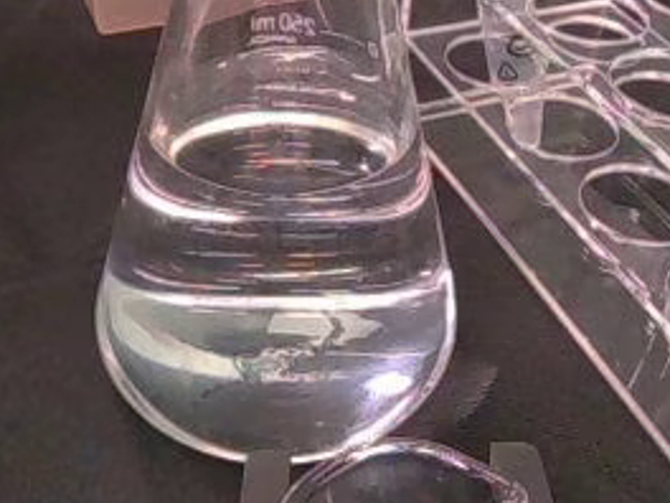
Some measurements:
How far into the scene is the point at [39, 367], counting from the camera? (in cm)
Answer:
24.1 centimeters
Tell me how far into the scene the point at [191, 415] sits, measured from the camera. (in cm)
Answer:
21.7 centimeters
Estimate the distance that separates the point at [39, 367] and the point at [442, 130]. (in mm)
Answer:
145 millimeters
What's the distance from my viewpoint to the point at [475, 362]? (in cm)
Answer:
25.2 centimeters
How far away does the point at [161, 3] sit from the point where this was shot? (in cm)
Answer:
35.2 centimeters
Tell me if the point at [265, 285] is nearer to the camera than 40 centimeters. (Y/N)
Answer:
Y
